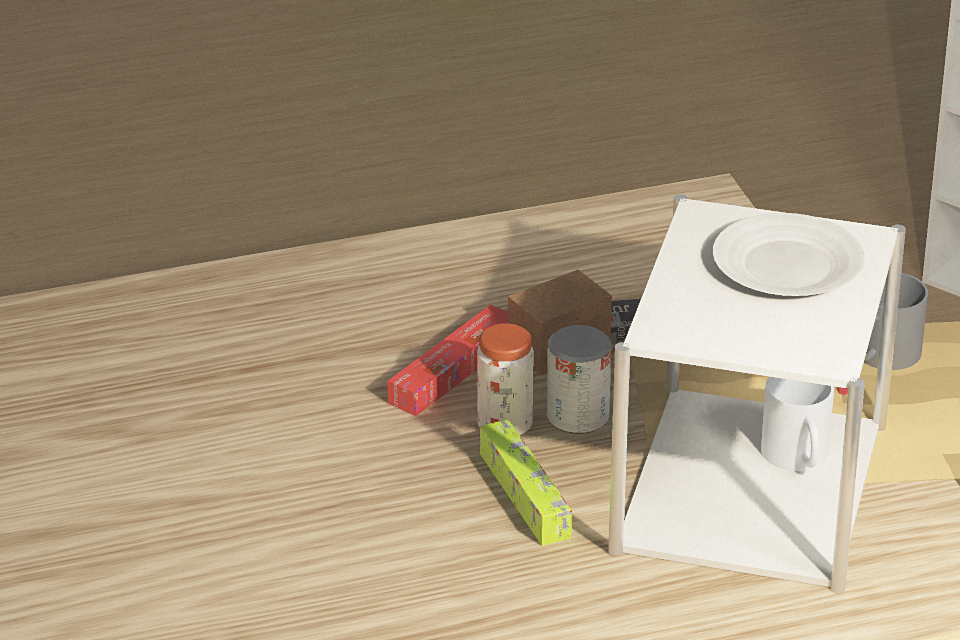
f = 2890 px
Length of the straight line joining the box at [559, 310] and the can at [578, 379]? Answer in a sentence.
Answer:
The can at [578, 379] lies at a distance from the box at [559, 310] of about 0.5 ft.
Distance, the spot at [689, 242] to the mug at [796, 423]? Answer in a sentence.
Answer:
The distance separating the spot at [689, 242] and the mug at [796, 423] is roughly 0.8 ft.
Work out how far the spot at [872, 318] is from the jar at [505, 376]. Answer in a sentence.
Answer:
Going straight from the spot at [872, 318] to the jar at [505, 376] covers 1.5 ft.
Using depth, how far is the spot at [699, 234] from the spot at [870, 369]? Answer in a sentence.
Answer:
Measured in 3D, the distance from the spot at [699, 234] to the spot at [870, 369] is 1.3 ft.
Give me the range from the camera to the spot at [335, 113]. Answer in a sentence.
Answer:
Judging by eye, the spot at [335, 113] is 18.4 ft from the camera.
